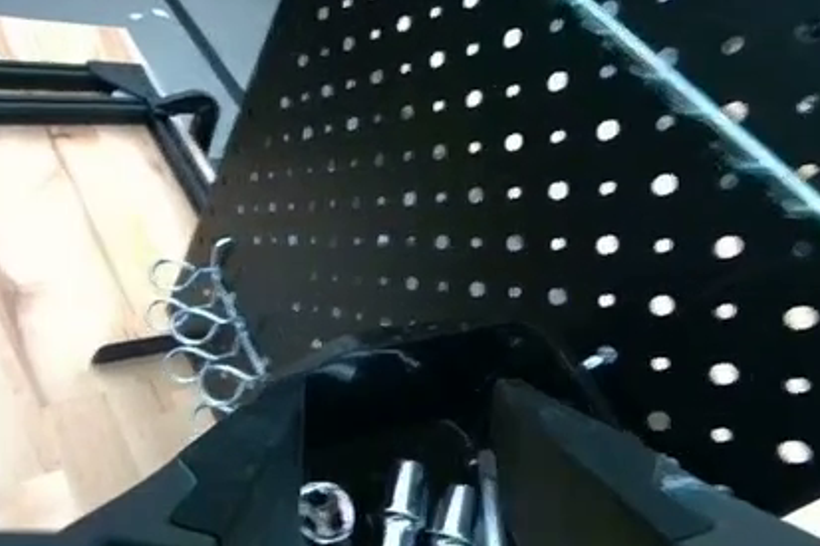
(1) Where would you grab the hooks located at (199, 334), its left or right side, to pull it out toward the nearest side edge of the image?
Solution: Left
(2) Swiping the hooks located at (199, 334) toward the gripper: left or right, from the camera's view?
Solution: Right
